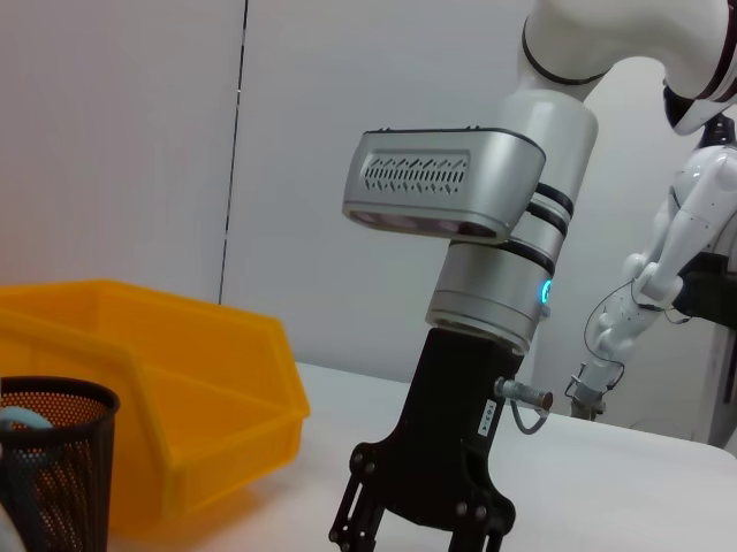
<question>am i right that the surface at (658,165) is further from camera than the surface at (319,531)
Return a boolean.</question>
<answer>true</answer>
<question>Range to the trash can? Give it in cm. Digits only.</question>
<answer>32.5</answer>
